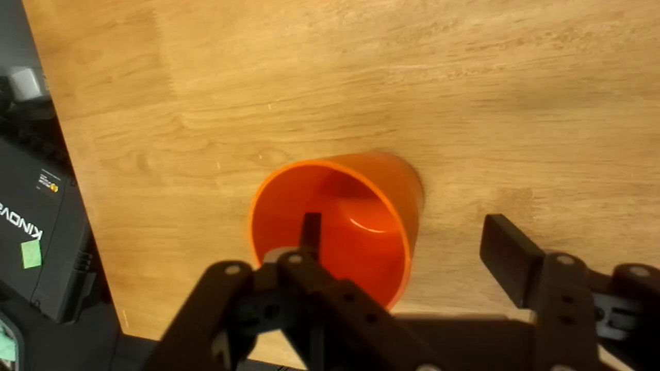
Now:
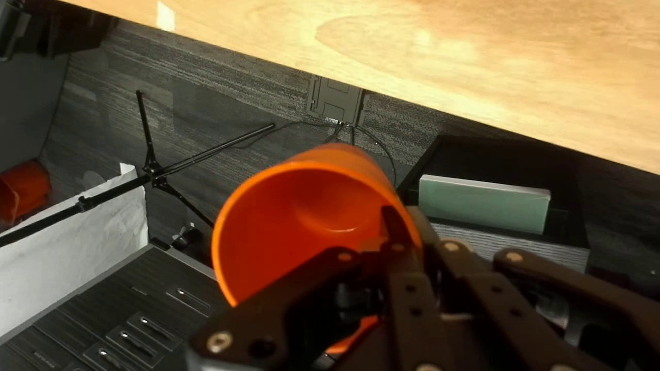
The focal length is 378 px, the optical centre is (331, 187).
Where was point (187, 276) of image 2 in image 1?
out of view
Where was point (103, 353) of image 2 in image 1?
out of view
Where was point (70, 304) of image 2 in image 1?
out of view
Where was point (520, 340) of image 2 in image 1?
on the gripper
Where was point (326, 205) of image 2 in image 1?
moved
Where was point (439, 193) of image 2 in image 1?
out of view
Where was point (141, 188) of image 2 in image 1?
out of view
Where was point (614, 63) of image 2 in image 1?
out of view
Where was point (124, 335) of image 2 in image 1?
out of view
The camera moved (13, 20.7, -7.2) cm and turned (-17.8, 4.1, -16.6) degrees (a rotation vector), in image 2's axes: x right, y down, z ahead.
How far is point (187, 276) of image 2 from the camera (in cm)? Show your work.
Match in image 1: out of view, so can't triangulate
Estimated depth ≈ 149.9 cm
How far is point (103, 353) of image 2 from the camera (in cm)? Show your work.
Match in image 1: out of view, so can't triangulate
Estimated depth ≈ 116.0 cm
